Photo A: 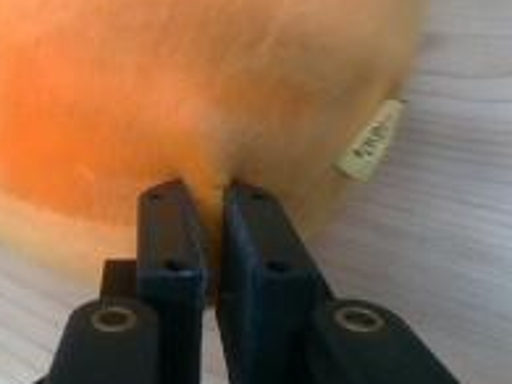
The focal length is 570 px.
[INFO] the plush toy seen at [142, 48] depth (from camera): 152 millimeters
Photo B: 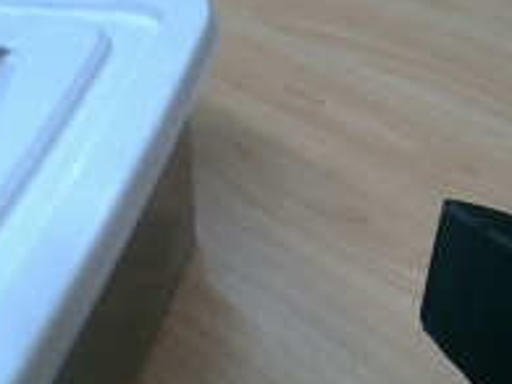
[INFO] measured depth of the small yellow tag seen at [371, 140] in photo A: 168 millimeters
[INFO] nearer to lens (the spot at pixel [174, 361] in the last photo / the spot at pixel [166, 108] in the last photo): The spot at pixel [166, 108] in the last photo
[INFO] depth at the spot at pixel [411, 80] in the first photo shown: 196 millimeters
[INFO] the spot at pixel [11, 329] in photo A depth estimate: 181 millimeters
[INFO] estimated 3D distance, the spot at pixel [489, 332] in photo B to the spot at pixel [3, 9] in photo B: 224 millimeters
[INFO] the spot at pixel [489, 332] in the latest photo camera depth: 90 millimeters
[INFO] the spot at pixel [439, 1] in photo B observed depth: 440 millimeters
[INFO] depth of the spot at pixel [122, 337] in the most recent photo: 227 millimeters
